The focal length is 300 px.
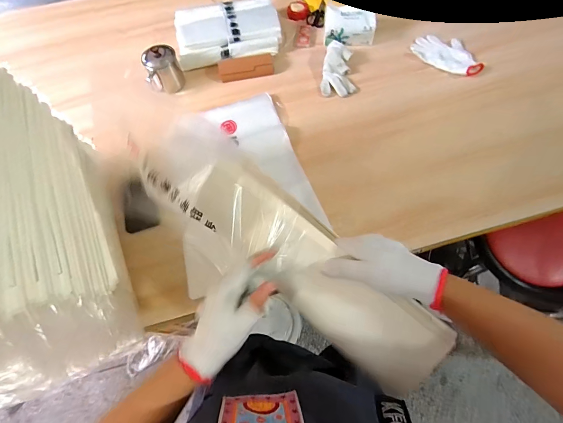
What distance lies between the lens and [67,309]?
35.6cm

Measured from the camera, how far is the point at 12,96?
1.407ft

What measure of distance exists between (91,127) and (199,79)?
0.313 metres

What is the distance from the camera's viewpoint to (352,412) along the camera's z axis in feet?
0.953

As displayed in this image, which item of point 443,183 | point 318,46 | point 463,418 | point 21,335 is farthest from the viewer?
point 463,418

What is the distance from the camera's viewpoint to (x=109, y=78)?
88.4 centimetres

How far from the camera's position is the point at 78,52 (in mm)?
918

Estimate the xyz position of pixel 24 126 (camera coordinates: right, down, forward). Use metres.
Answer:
(-0.367, -0.122, 0.424)

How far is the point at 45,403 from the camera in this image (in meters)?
1.245

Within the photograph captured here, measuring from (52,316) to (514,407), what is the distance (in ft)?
5.072

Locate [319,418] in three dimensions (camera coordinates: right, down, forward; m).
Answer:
(0.037, 0.201, 0.287)

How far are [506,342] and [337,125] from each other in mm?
568

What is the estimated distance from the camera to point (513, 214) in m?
0.629

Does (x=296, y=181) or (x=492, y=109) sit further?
(x=492, y=109)

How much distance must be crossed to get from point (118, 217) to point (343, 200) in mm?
513

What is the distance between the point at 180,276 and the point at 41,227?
0.990 feet

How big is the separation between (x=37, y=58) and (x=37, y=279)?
0.899 metres

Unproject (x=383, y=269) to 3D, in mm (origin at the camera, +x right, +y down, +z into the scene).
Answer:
(115, 65, 335)

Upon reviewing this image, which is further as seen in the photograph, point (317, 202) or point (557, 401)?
point (317, 202)

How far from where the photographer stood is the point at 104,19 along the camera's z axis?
3.201ft

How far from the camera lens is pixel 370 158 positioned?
717mm

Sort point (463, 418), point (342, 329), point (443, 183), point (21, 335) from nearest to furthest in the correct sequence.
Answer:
point (21, 335) < point (342, 329) < point (443, 183) < point (463, 418)

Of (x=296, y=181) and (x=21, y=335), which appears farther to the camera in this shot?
(x=296, y=181)
